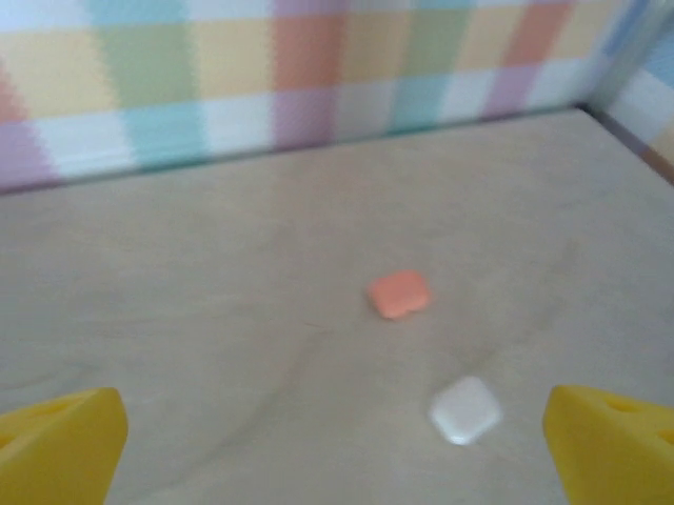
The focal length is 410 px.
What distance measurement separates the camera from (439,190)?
0.55m

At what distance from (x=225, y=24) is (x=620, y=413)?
0.47 m

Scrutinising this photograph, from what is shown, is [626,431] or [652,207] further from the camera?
[652,207]

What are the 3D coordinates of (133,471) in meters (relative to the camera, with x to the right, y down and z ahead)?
(-0.150, 0.165, 0.310)

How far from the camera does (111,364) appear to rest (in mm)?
358

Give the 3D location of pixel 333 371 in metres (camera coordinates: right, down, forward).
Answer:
(0.002, 0.108, 0.377)

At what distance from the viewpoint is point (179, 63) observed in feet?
1.44

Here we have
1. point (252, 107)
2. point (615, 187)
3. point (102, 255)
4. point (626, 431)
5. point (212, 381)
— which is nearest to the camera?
point (626, 431)

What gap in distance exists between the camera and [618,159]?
2.103 feet

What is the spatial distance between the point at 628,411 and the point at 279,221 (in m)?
0.43

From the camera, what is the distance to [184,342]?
379 millimetres

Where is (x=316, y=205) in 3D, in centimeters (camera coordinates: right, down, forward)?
(-1.8, -5.9, 50.4)

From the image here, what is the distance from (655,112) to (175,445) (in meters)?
0.85

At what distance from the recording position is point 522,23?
0.57 metres

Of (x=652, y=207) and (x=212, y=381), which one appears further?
(x=652, y=207)

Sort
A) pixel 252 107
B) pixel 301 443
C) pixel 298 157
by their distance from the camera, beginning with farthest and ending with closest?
pixel 298 157, pixel 252 107, pixel 301 443

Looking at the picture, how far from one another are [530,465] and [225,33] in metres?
0.51

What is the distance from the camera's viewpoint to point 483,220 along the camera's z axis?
52.2 centimetres

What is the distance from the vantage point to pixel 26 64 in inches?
15.32

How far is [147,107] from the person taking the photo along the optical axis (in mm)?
462

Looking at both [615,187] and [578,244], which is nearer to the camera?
[578,244]

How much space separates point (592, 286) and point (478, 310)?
0.15 meters

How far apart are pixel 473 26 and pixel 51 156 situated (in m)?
0.55
